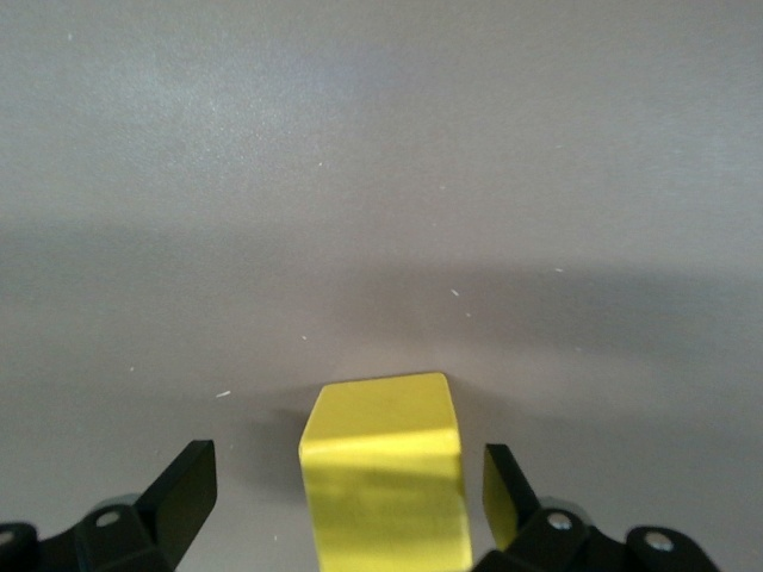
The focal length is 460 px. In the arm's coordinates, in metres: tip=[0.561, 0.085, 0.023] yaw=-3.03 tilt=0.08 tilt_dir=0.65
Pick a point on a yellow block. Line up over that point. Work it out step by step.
Yellow block: at (385, 466)
Going straight down, the gripper lands at: (354, 455)
Gap right in the picture ~ 0.013 m
Gap up in the picture ~ 0.011 m (measured in the arm's xy plane; from this camera angle, the point appears below the landing spot)
Picture right, in the arm's axes = (cos(yaw), sin(yaw)) = (cos(-3.03), sin(-3.03)) = (-0.994, -0.111)
Picture up, in the arm's axes = (-sin(yaw), cos(yaw)) = (0.111, -0.994)
Move = gap right * picture right + gap up * picture up = 0.013 * (-0.994, -0.111) + 0.011 * (0.111, -0.994) = (-0.012, -0.012) m
Target = tip + move = (0.561, 0.085) + (-0.012, -0.012) = (0.549, 0.073) m
Length of the move = sqrt((-0.012)**2 + (-0.012)**2) = 0.017 m
Already lined up (within 0.02 m)? 0.017 < 0.02, so yes
